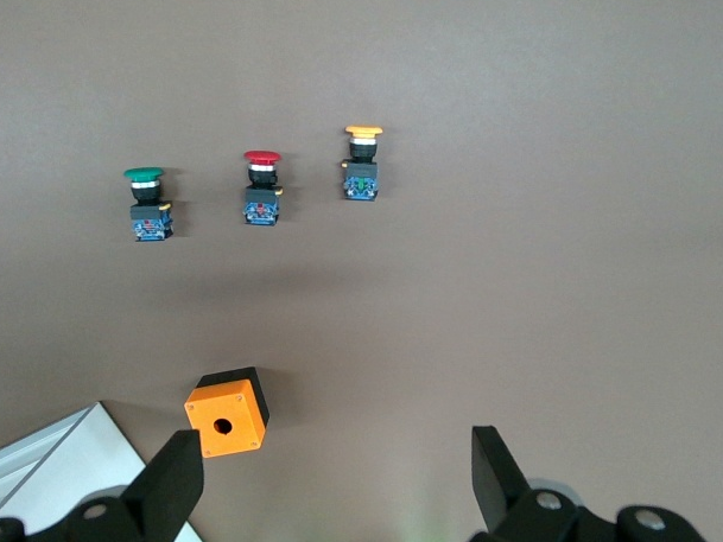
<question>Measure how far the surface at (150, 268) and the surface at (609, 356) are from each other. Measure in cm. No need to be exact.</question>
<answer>58 cm</answer>
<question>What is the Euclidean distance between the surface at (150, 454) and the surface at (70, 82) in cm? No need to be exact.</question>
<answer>47 cm</answer>
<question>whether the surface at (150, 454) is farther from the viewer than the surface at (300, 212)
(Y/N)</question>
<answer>Y</answer>
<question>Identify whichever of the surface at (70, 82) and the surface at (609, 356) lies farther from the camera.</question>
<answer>the surface at (609, 356)</answer>
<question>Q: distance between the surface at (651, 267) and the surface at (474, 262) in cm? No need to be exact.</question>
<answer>22 cm</answer>
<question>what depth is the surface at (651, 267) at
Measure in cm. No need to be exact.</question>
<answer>55 cm</answer>
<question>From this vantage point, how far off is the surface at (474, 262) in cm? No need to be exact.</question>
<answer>55 cm</answer>
